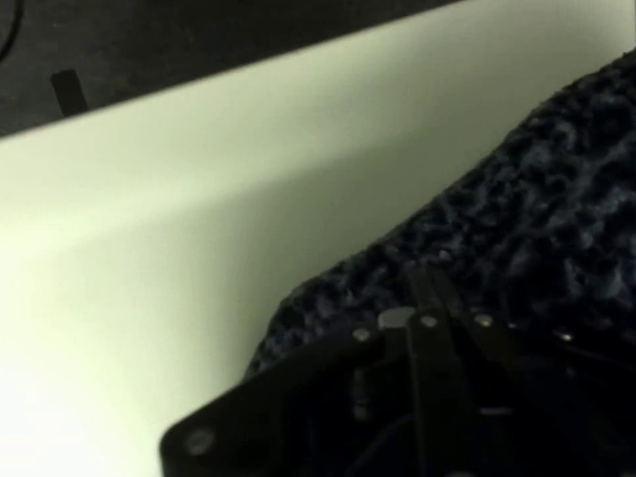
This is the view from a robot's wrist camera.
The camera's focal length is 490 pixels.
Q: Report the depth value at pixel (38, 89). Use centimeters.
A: 100.6 centimeters.
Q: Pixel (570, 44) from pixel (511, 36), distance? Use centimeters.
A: 2.8 centimeters.
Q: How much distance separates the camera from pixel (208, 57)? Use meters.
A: 0.997 meters.
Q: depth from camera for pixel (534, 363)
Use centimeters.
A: 10.0 centimeters.
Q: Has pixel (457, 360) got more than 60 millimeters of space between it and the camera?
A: Yes.
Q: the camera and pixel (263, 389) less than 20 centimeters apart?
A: Yes.
